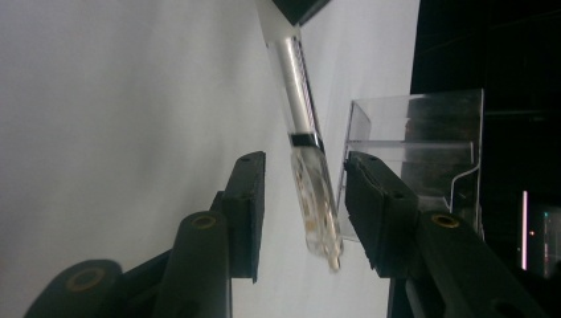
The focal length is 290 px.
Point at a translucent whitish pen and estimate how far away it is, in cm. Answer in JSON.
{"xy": [281, 35], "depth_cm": 8.3}
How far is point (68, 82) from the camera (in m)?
0.085
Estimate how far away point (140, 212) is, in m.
0.106
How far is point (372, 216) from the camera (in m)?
0.080
